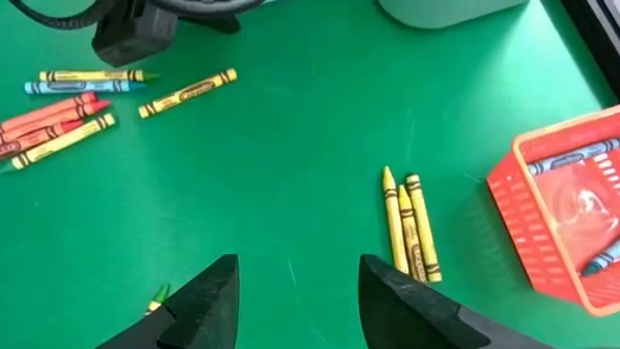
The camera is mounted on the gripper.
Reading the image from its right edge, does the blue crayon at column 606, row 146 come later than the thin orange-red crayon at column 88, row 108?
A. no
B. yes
A
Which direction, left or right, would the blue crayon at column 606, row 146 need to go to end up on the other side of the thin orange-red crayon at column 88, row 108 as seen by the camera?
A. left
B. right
A
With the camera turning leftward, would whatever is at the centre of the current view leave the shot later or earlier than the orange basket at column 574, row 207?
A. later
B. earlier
A
